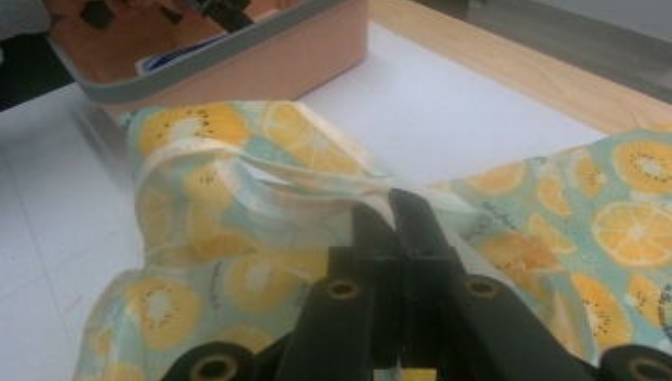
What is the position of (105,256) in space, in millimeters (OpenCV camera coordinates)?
(-169, 49, 301)

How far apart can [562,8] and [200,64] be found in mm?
1658

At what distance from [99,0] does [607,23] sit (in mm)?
1656

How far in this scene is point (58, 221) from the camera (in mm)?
329

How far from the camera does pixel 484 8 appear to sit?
1.665 metres

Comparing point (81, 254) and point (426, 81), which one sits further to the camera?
point (426, 81)

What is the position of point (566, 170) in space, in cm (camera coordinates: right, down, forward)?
(16.9, -1.4, 29.1)

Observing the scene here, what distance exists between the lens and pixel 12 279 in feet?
0.975

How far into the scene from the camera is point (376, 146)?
1.128 ft

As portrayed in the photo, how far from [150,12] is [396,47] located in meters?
0.262

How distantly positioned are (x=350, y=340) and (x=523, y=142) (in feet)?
1.042

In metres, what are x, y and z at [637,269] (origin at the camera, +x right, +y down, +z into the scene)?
(0.187, 0.049, 0.242)

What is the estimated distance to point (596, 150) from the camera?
0.296 m

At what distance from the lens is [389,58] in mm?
426

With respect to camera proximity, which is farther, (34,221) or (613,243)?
(34,221)

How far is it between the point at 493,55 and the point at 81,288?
427 millimetres

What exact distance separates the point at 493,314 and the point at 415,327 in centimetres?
1.9

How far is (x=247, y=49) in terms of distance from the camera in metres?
0.322

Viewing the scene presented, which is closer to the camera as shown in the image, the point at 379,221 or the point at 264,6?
the point at 379,221

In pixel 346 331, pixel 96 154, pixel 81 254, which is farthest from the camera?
pixel 96 154

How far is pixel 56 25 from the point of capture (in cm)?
37.9

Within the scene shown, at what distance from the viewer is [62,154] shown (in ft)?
1.259

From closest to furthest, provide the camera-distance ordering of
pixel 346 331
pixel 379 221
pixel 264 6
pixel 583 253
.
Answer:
pixel 346 331
pixel 379 221
pixel 583 253
pixel 264 6
